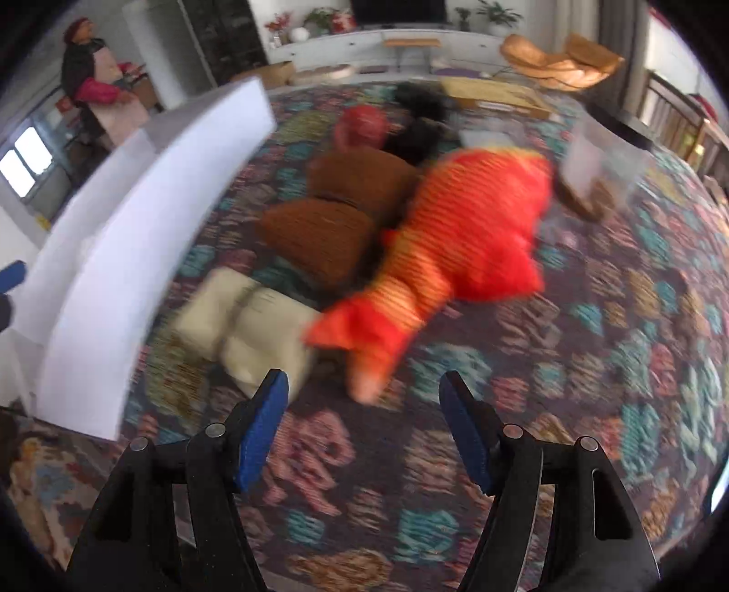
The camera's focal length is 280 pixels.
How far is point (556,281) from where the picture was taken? About 18.7 cm
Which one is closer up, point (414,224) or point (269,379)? Point (269,379)
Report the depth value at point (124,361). About 19.2 cm
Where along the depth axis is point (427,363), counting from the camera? About 17.6 cm
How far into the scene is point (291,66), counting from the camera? About 198.8 cm
